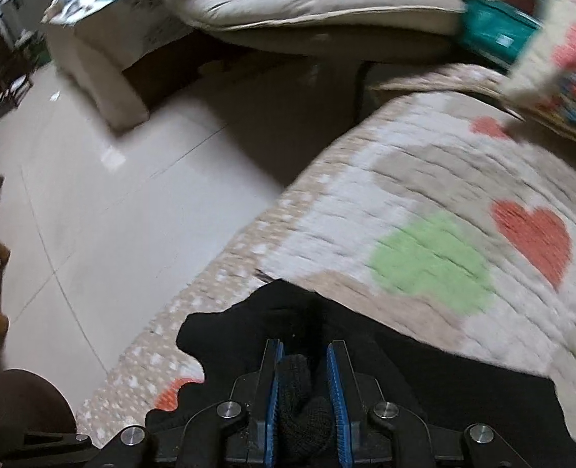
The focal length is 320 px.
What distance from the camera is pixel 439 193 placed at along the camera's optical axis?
0.854ft

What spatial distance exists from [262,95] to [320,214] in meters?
0.78

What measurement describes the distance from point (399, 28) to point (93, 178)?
89.5 cm

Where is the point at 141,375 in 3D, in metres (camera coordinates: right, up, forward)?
(-0.128, -0.118, 0.230)

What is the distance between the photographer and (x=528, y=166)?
0.829 ft

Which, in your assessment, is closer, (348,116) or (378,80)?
(378,80)

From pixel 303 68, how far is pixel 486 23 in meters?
0.78

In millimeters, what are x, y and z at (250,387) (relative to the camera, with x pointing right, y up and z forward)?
(-12, -45, 85)

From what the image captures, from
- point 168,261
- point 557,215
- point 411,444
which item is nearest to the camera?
point 411,444

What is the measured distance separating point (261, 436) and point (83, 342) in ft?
2.34

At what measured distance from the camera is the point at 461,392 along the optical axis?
15.5cm

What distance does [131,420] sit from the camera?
0.653 feet

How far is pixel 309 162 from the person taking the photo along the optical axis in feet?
2.49

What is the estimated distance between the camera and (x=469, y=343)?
19.2 centimetres

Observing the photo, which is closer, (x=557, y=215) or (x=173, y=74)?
(x=557, y=215)

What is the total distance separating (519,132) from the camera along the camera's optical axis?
267mm

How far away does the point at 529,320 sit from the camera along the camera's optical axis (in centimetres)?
19.4

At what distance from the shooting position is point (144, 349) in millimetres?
255

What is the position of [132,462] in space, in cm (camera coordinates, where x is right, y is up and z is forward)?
(-3.6, -4.9, 5.0)

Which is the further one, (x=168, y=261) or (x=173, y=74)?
(x=173, y=74)

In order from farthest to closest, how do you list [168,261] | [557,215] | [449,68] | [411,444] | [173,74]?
1. [173,74]
2. [168,261]
3. [449,68]
4. [557,215]
5. [411,444]

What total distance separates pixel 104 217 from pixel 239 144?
41.4 cm

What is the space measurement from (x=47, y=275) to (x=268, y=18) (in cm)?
80.8
